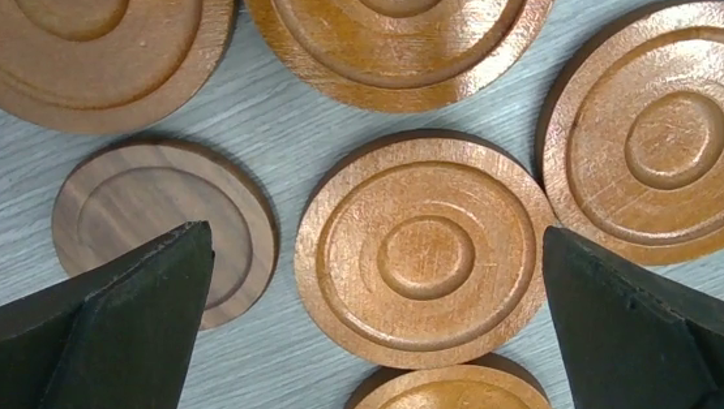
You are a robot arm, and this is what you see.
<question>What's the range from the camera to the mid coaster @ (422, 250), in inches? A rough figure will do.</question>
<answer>9</answer>
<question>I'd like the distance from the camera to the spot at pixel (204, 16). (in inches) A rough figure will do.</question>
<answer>7</answer>
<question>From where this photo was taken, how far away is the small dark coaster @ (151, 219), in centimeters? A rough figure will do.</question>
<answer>23</answer>
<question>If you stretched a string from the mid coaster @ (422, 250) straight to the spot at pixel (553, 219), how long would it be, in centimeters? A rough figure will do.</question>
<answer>6</answer>
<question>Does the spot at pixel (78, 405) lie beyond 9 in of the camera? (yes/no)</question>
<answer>No</answer>
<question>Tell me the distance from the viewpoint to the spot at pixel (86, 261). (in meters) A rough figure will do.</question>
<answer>0.24</answer>
